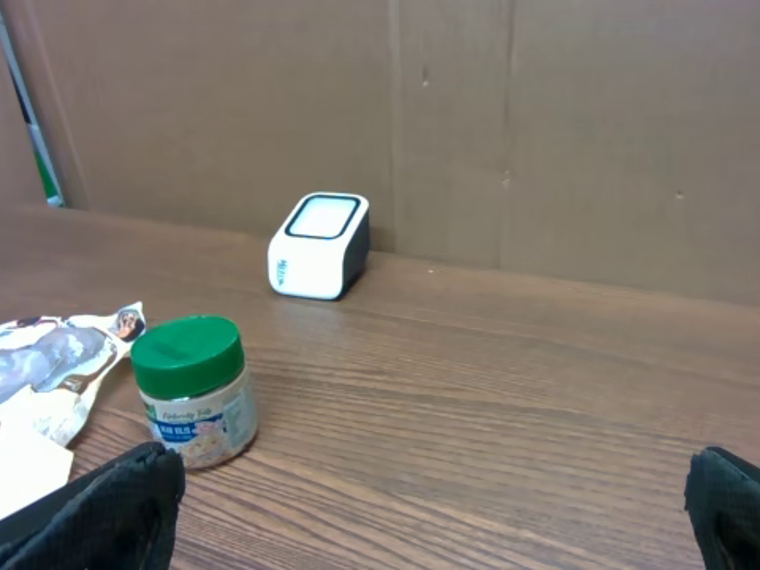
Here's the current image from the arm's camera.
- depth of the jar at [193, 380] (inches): 12.2
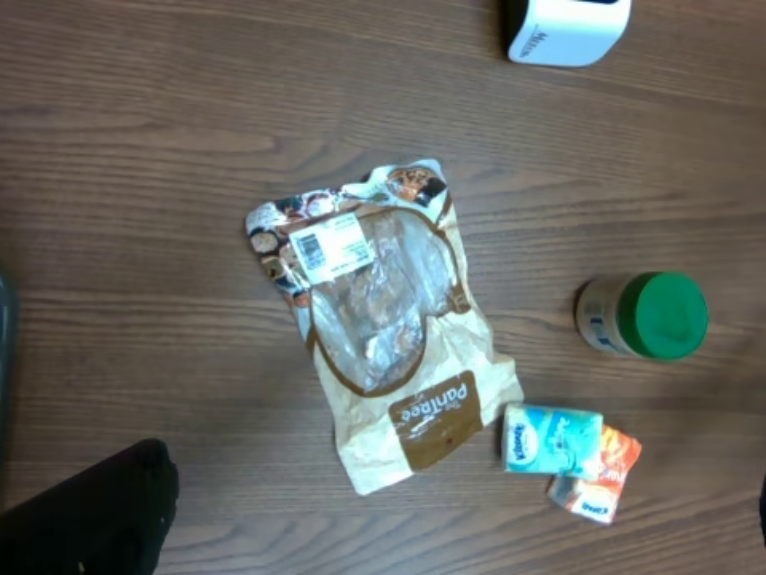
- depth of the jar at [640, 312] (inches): 14.7
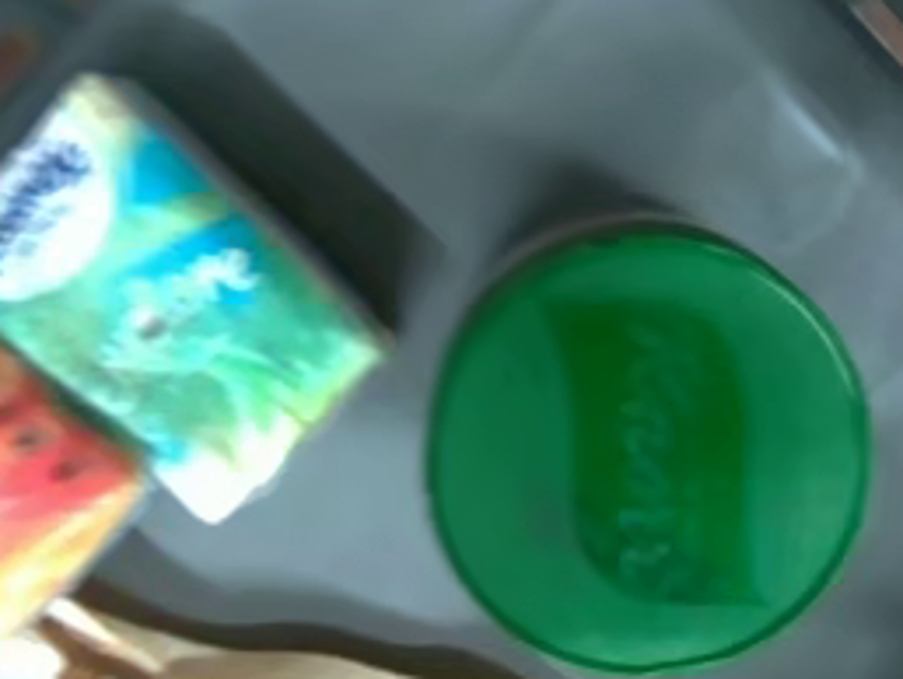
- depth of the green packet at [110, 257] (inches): 8.1
